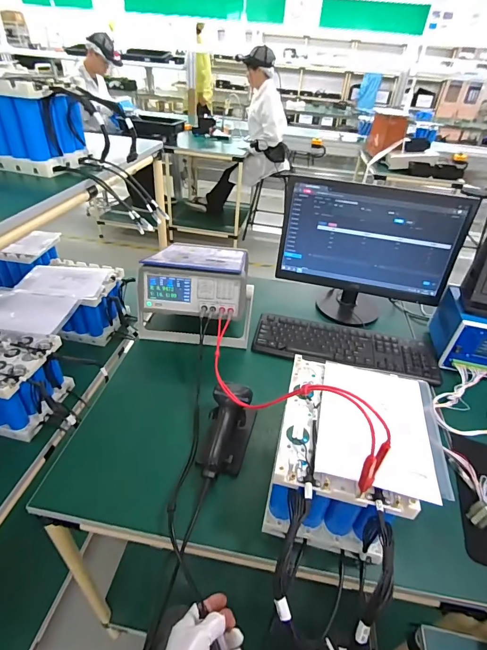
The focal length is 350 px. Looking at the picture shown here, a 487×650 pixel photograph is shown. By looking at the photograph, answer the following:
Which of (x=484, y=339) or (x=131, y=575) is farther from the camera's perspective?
(x=131, y=575)

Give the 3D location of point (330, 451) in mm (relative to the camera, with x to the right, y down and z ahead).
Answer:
(116, 168, 472)

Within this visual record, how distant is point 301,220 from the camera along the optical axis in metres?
0.92

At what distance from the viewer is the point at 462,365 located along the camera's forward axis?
2.689 ft

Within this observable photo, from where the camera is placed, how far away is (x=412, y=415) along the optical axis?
1.710 feet

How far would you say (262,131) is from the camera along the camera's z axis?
8.552 feet

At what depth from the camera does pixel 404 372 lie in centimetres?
81.7

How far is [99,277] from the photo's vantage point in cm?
100.4

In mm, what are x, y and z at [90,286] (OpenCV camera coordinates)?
(-422, -106, 976)

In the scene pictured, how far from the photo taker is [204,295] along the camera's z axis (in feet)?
2.53

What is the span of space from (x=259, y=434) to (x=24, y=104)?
0.78 metres

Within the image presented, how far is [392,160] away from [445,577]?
8.359 ft

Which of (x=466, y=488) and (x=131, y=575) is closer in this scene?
(x=466, y=488)

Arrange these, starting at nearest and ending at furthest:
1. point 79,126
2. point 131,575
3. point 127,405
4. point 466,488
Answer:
point 466,488
point 127,405
point 79,126
point 131,575

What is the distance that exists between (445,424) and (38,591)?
1.04m

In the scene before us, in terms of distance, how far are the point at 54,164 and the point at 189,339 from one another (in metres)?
0.47

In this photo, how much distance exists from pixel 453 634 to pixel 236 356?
603 mm

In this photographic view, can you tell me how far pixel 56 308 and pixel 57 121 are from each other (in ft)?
1.38

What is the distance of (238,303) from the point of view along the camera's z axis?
2.577 ft

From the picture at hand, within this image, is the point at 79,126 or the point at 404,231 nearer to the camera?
the point at 79,126

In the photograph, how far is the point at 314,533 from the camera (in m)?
0.52

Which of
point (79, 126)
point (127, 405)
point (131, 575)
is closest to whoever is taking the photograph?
point (127, 405)

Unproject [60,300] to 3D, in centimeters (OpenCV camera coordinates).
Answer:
(-47.0, -6.4, 90.9)
